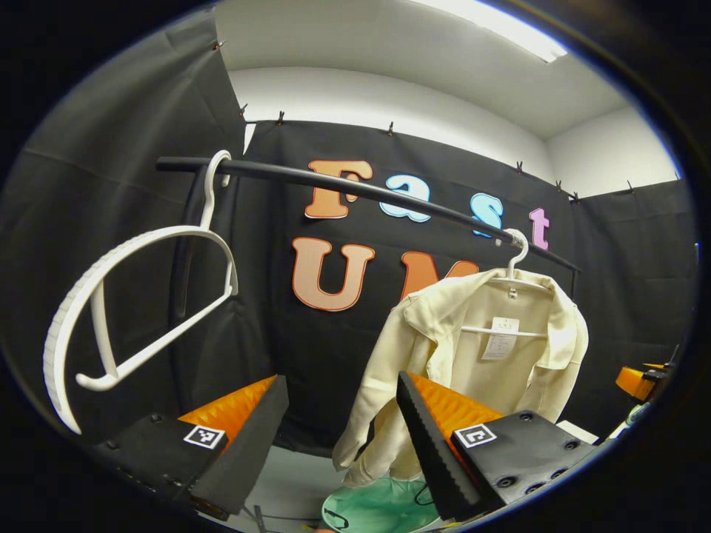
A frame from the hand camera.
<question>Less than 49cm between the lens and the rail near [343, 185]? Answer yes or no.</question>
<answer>Yes</answer>
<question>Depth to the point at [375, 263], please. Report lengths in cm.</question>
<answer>Roughly 99.4cm</answer>
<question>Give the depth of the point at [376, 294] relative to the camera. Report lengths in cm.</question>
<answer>Roughly 99.5cm</answer>
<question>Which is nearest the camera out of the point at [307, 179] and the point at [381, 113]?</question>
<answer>The point at [307, 179]</answer>
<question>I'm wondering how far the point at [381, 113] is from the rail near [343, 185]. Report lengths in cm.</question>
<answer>Roughly 126.2cm</answer>
